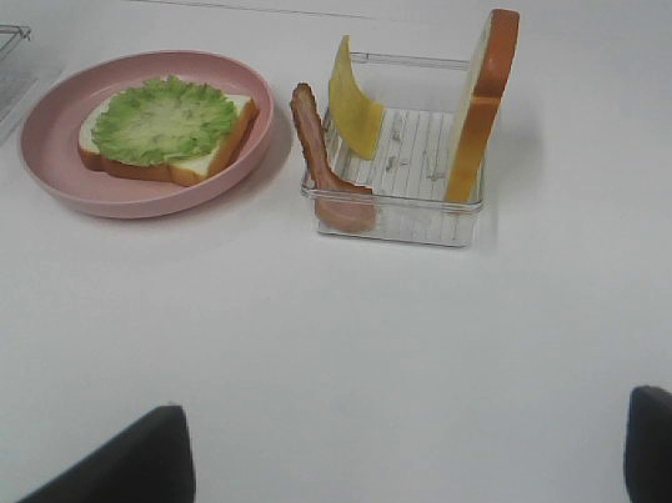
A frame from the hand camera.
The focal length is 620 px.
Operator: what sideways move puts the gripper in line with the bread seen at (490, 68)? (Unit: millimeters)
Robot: right: 66 millimeters
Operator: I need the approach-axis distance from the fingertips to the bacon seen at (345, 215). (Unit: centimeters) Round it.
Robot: ~35 centimeters
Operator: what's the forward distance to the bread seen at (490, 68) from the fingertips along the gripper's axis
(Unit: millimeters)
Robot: ~334 millimeters
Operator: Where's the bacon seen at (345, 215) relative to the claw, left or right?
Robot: left
